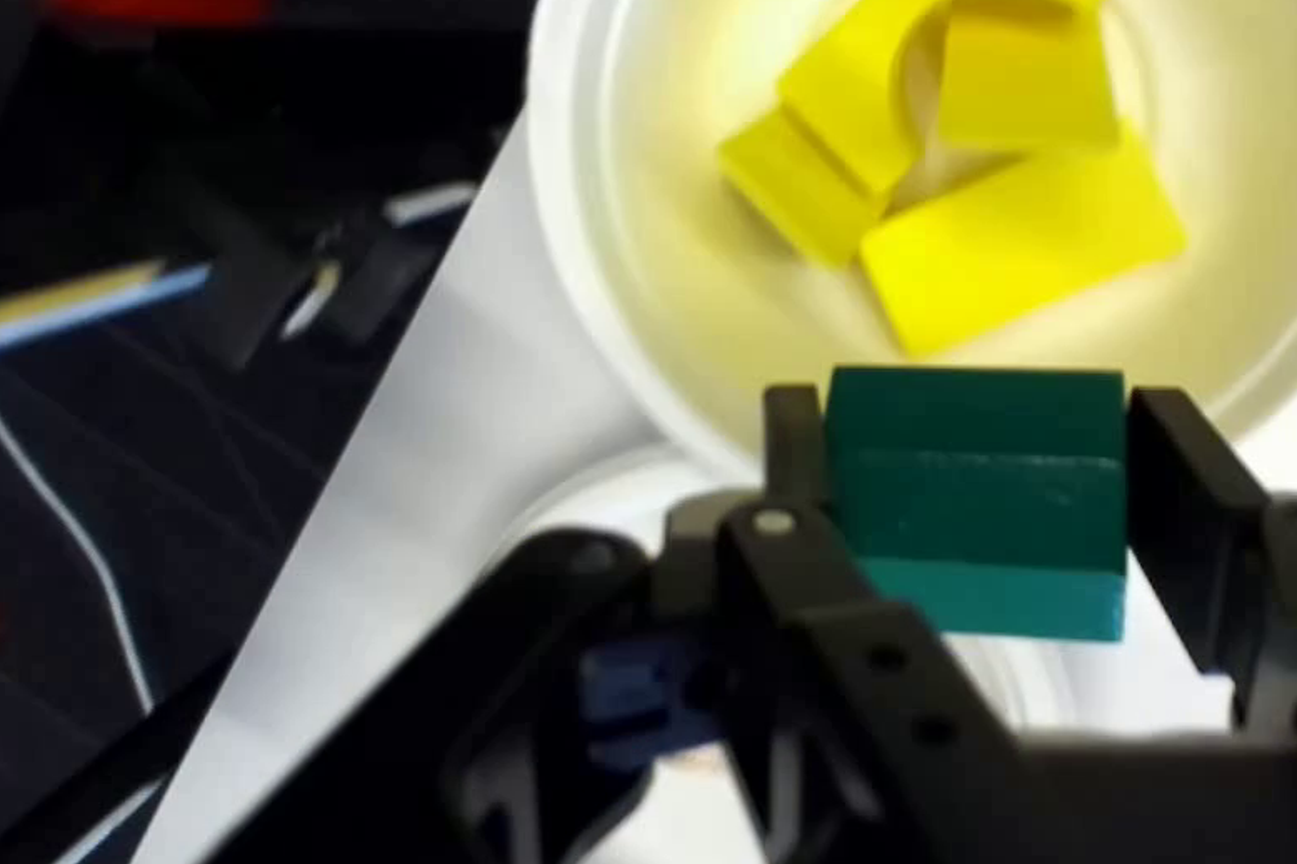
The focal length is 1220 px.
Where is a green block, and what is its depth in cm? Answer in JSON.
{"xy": [977, 491], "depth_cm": 16.5}
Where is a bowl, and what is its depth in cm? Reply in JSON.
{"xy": [580, 57], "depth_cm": 21.8}
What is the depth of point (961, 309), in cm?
24.7
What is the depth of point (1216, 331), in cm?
23.0
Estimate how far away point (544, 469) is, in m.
0.295
